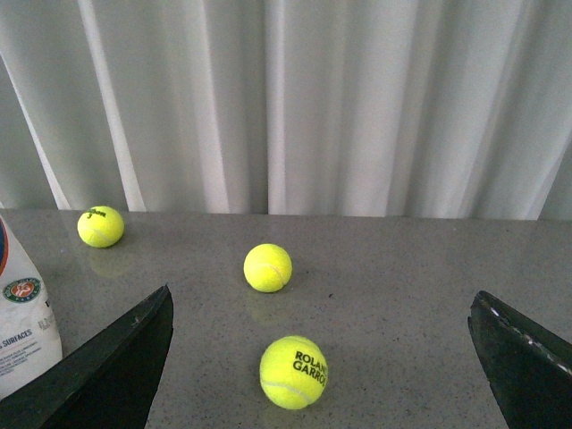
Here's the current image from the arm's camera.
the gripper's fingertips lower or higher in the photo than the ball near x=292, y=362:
Higher.
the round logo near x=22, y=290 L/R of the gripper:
Left.
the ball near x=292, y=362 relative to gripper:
Left 3 millimeters, down 216 millimeters, forward 147 millimeters.
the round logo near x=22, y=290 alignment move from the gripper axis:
Left 251 millimeters, down 150 millimeters.
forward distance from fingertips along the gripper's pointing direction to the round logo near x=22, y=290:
170 millimeters.
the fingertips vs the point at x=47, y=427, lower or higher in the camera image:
Higher.
